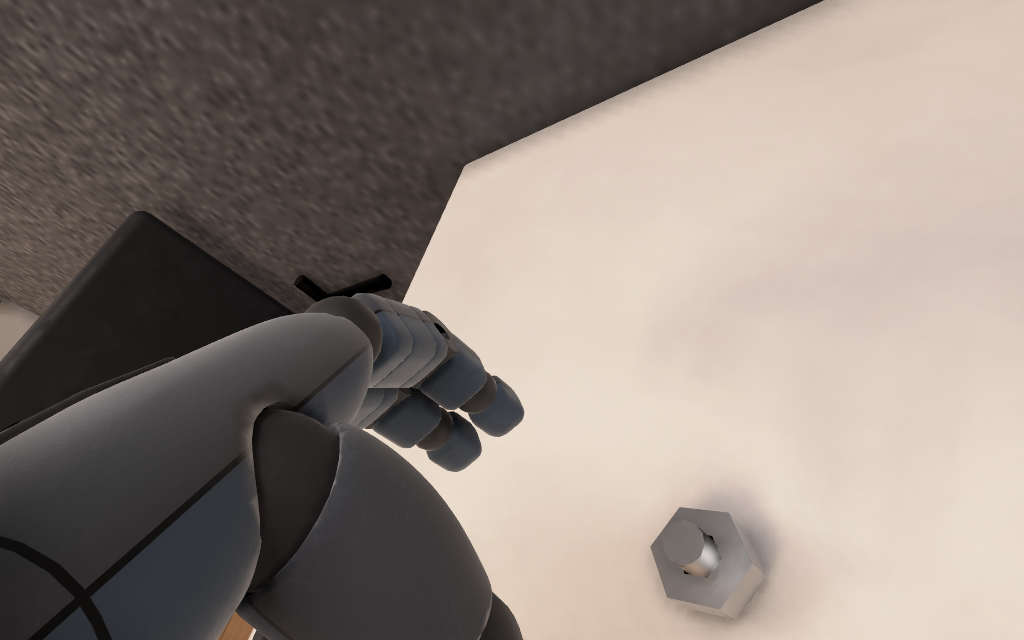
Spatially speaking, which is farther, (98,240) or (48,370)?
(98,240)

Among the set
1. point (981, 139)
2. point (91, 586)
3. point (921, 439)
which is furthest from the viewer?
point (981, 139)

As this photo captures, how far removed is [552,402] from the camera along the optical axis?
32.4 cm

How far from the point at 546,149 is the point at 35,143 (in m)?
0.813

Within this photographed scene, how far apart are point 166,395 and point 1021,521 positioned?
0.238 m

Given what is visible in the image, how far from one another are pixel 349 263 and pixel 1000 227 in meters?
0.786

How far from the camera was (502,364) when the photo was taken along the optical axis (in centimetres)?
37.2

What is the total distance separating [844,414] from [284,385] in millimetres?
226

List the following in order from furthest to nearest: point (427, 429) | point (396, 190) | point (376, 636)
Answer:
point (396, 190) → point (427, 429) → point (376, 636)

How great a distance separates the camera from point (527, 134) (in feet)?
1.836

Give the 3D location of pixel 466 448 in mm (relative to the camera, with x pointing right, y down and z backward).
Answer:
(-15, 42, -176)

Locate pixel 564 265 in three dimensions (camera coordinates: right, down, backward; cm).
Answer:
(3.9, -4.0, -39.5)

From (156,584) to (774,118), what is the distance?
0.397 m

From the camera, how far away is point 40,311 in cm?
147.9

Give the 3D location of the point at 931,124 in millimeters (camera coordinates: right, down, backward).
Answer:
(217, -101, -277)

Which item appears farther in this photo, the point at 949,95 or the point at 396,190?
the point at 396,190

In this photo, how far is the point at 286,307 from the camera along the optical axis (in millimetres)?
975

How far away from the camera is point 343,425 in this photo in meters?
0.077

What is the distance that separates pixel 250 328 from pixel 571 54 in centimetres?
46.2

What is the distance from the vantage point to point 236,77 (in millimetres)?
599

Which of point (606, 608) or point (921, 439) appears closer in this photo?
point (921, 439)

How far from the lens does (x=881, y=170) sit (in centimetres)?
27.9

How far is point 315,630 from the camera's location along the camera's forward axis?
0.065m
